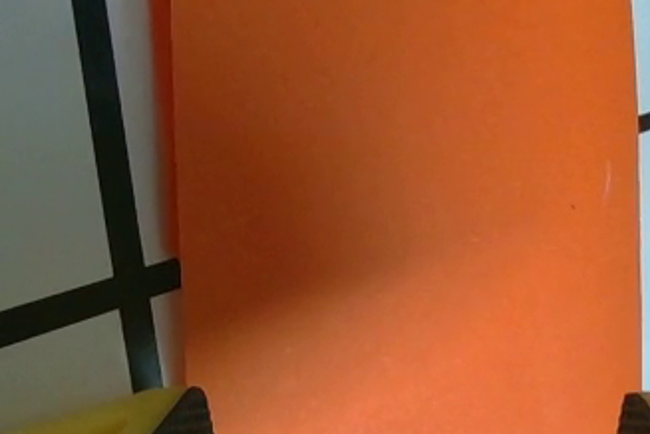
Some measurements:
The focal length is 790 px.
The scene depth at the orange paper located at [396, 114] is 12.1 cm.
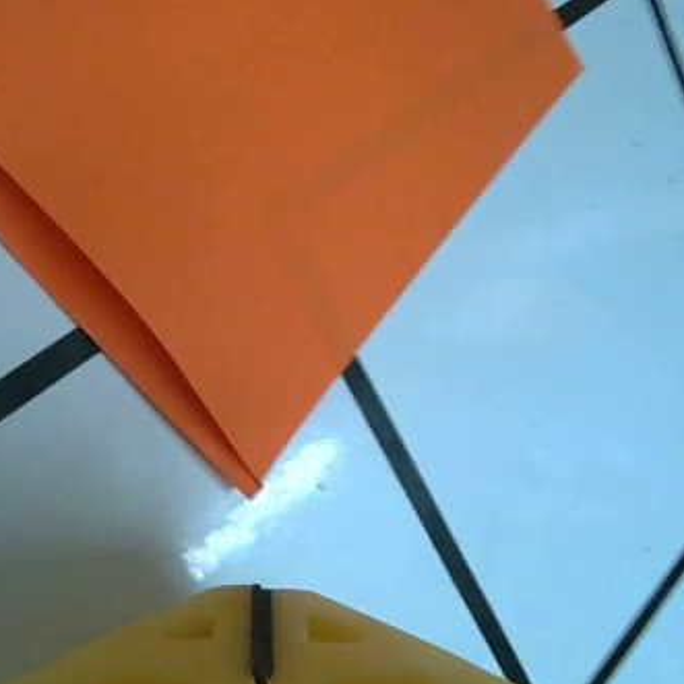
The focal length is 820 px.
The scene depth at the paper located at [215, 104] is 10.5 cm.
